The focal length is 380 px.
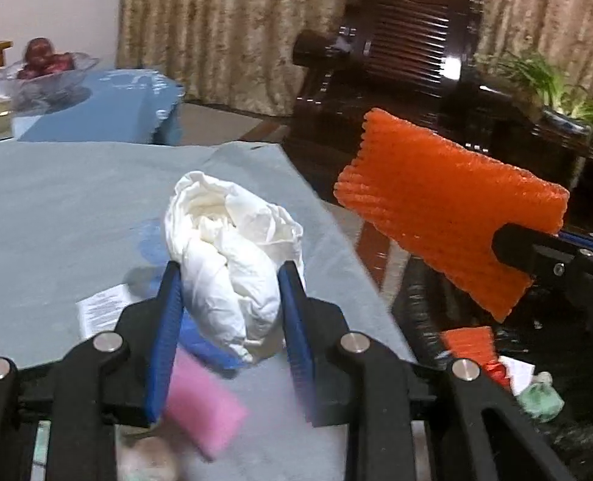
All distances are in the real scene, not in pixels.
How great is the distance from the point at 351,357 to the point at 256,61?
2.28 m

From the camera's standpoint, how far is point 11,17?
122.8 cm

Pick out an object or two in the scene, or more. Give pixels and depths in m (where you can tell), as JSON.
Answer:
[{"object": "net", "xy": [442, 203]}, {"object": "pink block", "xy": [208, 407], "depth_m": 0.221}, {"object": "crumpled white bag", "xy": [231, 252], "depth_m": 0.115}]

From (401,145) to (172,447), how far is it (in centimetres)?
23.2

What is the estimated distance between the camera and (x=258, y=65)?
2.08m

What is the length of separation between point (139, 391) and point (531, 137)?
5.446 feet

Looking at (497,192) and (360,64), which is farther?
(360,64)

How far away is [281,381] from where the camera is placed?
271 millimetres

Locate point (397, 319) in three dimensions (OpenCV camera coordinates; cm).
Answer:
(9.1, 7.2, 32.3)

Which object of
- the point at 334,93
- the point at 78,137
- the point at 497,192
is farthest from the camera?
the point at 334,93

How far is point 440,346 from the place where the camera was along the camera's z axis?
27.8 centimetres

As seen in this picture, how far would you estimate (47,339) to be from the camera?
0.25 meters

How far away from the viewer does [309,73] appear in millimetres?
1351

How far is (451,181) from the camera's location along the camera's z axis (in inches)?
6.83

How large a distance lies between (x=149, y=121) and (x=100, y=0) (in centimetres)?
180.7

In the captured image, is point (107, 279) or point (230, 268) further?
point (107, 279)

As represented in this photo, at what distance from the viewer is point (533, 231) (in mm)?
141

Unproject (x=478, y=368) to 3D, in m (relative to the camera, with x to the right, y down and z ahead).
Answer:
(0.042, 0.030, 0.075)
